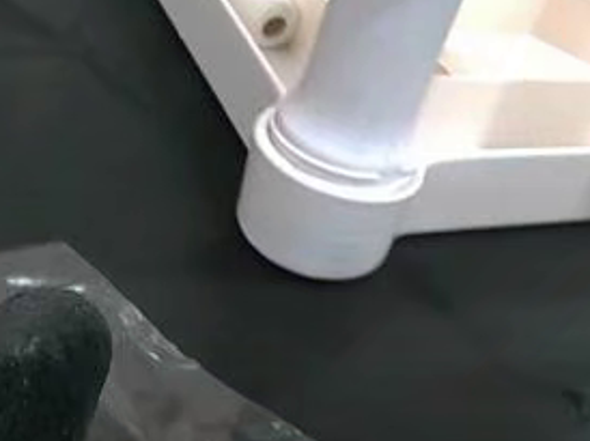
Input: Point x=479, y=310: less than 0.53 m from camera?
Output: Yes
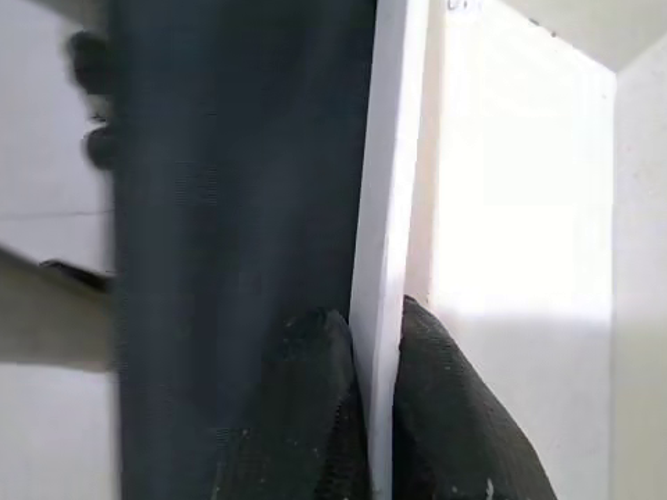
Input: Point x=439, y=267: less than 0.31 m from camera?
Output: Yes
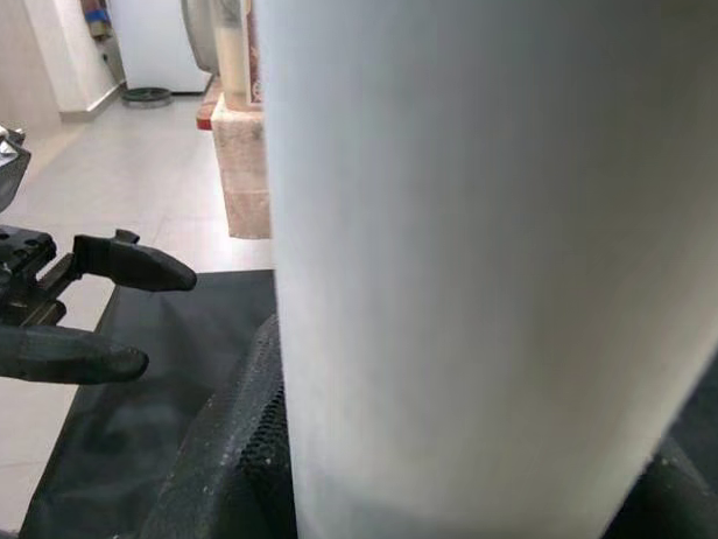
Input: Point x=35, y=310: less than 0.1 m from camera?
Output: No
